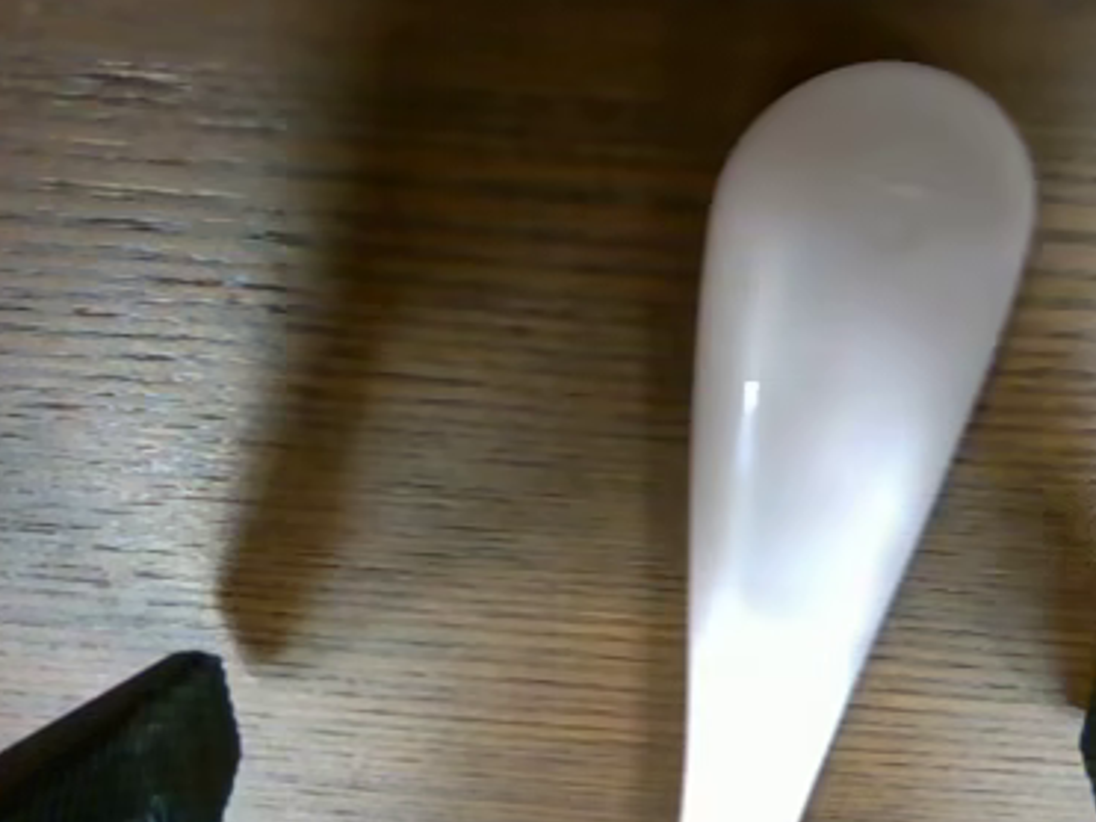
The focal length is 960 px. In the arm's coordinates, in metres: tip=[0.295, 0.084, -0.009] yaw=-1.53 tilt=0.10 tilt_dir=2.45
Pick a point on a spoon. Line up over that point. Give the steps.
Spoon: at (872, 211)
Going straight down, the gripper lands at: (661, 669)
Error right in the picture ≈ 0.014 m
Error up in the picture ≈ 0.053 m
Picture right, in the arm's axes = (cos(yaw), sin(yaw)) = (cos(-1.53), sin(-1.53)) = (0.041, -0.999)
Picture up, in the arm's axes = (-sin(yaw), cos(yaw)) = (0.999, 0.041)
Move = error right × picture right + error up × picture up = 0.014 × (0.041, -0.999) + 0.053 × (0.999, 0.041) = (0.054, -0.012) m
Target = tip + move = (0.295, 0.084) + (0.054, -0.012) = (0.349, 0.072) m
Length of the move = √(0.054² + (-0.012)²) = 0.055 m
Lined up before moving (within 0.02 m)? 0.055 ≥ 0.02, so no
